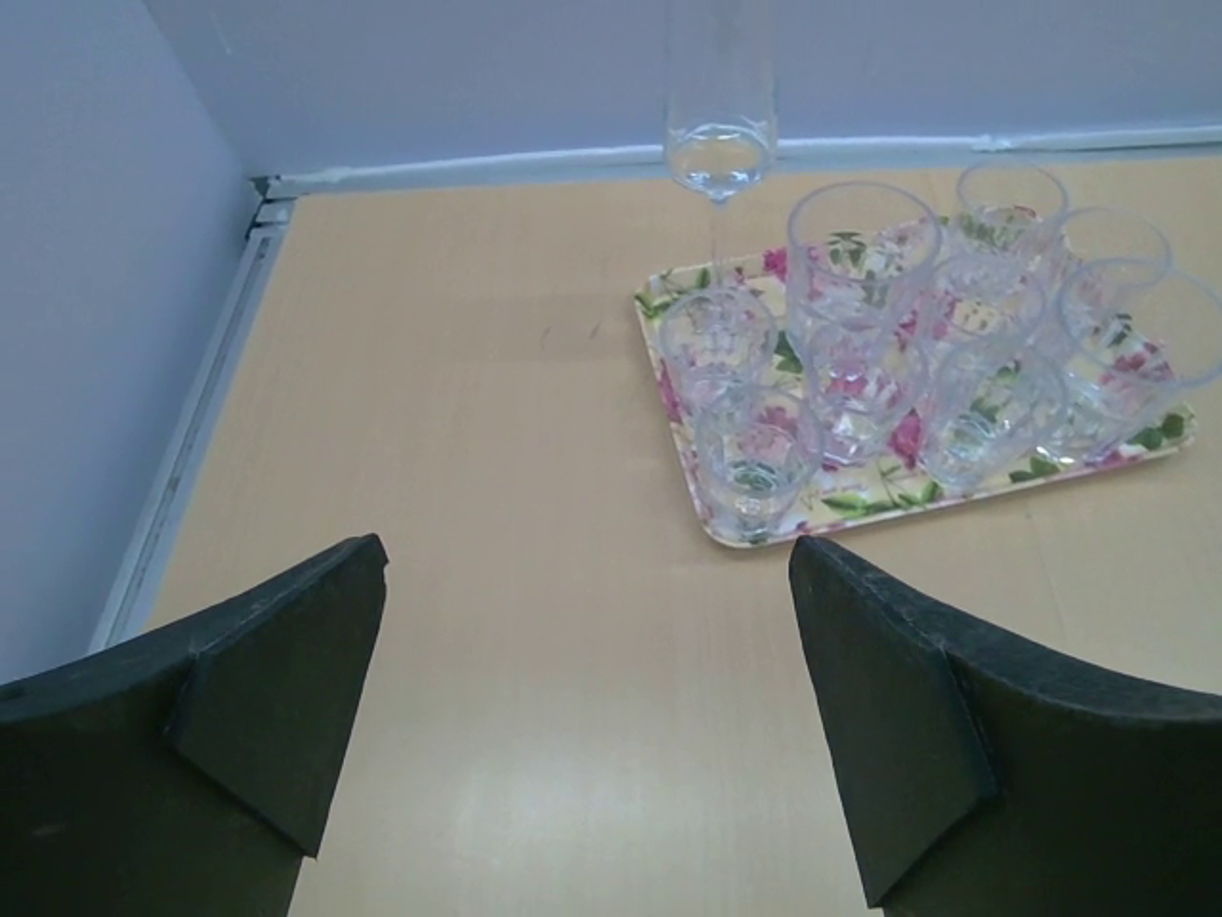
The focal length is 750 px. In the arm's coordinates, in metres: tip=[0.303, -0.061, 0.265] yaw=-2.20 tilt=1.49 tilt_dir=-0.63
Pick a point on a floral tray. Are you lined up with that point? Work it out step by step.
Floral tray: at (888, 488)
Where the gripper would land, going straight down: (637, 799)
Offset right in the picture ≈ 0.149 m
Offset up in the picture ≈ 0.162 m
Picture right, in the arm's axes = (cos(yaw), sin(yaw)) = (cos(-2.20), sin(-2.20)) = (-0.589, -0.808)
Picture up, in the arm's axes = (-sin(yaw), cos(yaw)) = (0.808, -0.589)
Move = offset right × picture right + offset up × picture up = 0.149 × (-0.589, -0.808) + 0.162 × (0.808, -0.589) = (0.043, -0.216) m
Target = tip + move = (0.303, -0.061) + (0.043, -0.216) = (0.346, -0.277) m
Distance to move = √(0.043² + (-0.216)²) = 0.220 m
Lined up (within 0.02 m)? 0.220 ≥ 0.02, so no
